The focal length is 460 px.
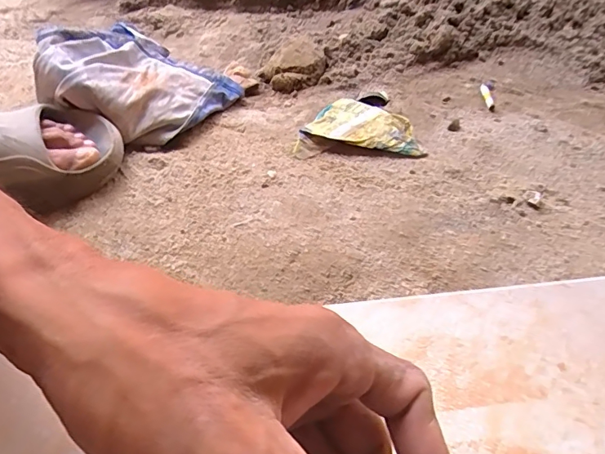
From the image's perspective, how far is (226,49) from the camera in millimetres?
716

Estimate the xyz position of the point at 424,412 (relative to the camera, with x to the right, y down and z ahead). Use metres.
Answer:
(0.046, 0.070, 0.175)

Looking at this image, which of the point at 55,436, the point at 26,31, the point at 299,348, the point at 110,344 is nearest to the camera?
the point at 110,344

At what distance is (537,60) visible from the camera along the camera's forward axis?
629 mm

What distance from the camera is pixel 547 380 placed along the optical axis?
0.234 meters

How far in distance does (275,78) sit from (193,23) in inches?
11.79

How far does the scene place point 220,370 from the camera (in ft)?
0.436

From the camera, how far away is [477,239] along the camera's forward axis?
1.374ft

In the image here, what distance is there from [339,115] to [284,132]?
7.1cm

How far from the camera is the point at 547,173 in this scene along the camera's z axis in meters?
0.490

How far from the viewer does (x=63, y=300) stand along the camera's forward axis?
0.432ft

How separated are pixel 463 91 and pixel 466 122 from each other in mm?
64

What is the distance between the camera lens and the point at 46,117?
0.466m

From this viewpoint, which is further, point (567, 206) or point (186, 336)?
point (567, 206)

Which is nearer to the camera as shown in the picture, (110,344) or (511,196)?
(110,344)

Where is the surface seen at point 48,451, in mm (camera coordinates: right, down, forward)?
(-117, 103, 207)

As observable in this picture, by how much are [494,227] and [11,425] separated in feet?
1.291

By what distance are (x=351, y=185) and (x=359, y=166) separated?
3.2cm

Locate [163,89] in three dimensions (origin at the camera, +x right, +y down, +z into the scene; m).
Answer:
(-0.155, -0.153, 0.506)

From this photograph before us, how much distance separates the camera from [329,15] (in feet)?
2.429

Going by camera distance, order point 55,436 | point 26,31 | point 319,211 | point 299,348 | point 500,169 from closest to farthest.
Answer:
point 299,348, point 55,436, point 319,211, point 500,169, point 26,31

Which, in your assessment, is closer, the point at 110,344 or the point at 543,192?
the point at 110,344

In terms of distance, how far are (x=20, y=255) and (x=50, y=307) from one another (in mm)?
23
